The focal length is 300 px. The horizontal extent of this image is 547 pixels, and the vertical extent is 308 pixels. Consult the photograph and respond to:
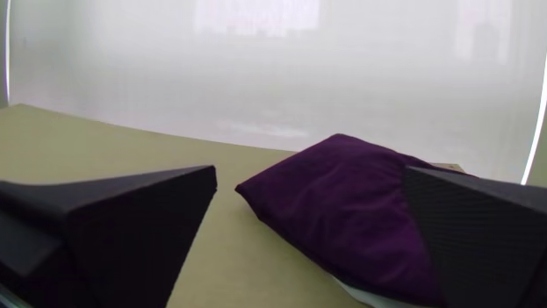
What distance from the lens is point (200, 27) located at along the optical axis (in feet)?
2.13

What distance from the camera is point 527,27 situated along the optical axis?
489 millimetres

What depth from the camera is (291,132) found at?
692mm

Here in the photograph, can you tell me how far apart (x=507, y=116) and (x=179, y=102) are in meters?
0.82

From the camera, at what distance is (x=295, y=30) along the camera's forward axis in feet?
2.00

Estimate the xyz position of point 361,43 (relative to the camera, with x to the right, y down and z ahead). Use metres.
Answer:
(0.187, -0.234, 0.594)

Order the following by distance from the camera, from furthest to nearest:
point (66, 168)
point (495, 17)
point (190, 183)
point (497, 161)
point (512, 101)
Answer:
point (497, 161)
point (512, 101)
point (495, 17)
point (66, 168)
point (190, 183)

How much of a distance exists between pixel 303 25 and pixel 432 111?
13.86 inches

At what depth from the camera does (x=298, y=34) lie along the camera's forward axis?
613mm

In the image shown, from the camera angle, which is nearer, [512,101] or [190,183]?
[190,183]

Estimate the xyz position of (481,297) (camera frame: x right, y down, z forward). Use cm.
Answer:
(5.0, 4.0, 5.7)

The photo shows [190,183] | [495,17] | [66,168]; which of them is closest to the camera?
[190,183]

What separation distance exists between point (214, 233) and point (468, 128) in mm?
613

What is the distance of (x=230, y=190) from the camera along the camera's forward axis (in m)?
0.42

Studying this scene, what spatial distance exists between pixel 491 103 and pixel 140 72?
2.921ft

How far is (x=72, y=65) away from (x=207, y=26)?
49.7 cm

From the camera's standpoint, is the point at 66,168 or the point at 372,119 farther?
the point at 372,119

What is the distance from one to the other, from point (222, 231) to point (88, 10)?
0.78m

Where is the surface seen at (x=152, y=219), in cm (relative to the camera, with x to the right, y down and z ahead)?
(-3.2, 1.8, 7.4)

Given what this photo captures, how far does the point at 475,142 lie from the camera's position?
0.62 m

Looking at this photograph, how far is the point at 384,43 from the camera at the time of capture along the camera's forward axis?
0.58 m

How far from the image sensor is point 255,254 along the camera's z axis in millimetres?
303
